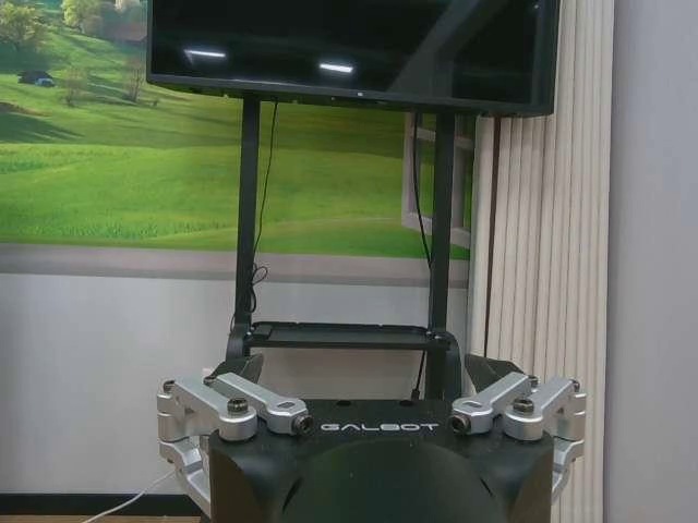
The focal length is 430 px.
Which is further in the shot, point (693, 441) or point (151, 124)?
point (151, 124)

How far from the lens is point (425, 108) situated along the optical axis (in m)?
1.044

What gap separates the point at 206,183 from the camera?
3.982ft

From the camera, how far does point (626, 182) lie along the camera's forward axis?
3.660ft

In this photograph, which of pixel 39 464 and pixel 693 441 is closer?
pixel 693 441

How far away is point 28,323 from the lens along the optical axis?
47.06 inches

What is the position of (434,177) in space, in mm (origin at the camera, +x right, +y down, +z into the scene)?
(248, -237, 1155)

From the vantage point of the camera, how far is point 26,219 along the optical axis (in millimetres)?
1186

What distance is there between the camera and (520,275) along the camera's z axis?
3.703ft

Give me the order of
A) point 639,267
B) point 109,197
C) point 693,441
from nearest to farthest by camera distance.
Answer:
point 693,441 → point 639,267 → point 109,197

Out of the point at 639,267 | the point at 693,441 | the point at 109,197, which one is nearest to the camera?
the point at 693,441

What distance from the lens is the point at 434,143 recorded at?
4.090 ft

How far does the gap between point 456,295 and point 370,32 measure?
2.434ft

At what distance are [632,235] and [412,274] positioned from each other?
57.6 cm

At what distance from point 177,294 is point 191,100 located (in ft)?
1.810

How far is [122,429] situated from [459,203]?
3.857ft

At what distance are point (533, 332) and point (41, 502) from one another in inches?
56.99

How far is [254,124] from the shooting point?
1.080 metres

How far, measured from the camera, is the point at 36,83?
1.180 metres

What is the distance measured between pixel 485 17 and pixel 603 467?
122.0cm

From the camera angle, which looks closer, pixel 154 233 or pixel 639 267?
pixel 639 267

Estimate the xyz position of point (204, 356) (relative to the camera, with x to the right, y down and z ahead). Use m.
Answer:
(-0.398, 0.267, 1.228)

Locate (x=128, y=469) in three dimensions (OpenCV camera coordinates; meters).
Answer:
(-0.619, 0.592, 1.223)
